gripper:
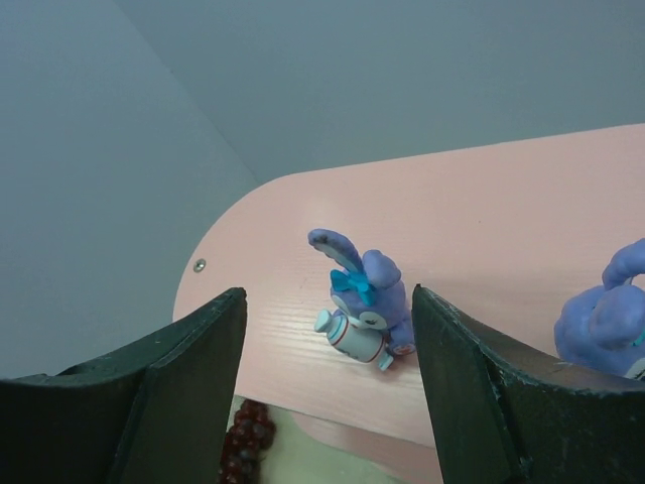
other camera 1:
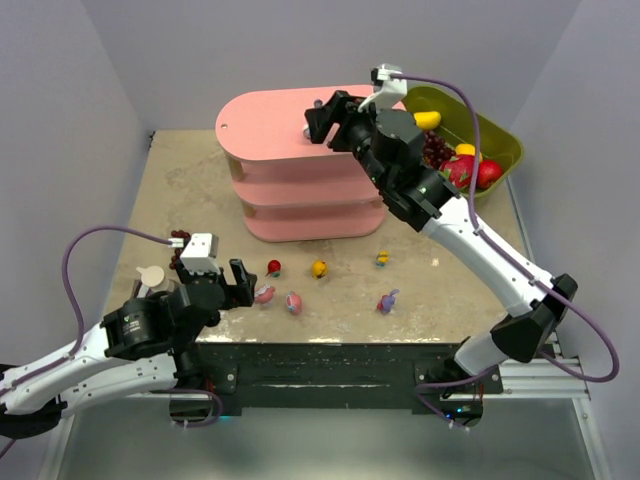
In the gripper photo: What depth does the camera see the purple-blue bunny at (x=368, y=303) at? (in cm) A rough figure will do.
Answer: 17 cm
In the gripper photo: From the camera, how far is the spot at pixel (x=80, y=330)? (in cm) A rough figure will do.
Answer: 61 cm
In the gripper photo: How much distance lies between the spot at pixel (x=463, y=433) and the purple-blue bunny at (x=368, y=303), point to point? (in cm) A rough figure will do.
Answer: 8 cm
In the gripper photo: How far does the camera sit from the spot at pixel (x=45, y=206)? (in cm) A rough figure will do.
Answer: 56 cm
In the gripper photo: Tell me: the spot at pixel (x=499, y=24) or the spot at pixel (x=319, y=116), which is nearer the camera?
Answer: The spot at pixel (x=499, y=24)
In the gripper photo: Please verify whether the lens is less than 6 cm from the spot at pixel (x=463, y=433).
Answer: No
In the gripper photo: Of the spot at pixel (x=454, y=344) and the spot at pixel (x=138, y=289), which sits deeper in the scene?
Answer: The spot at pixel (x=138, y=289)
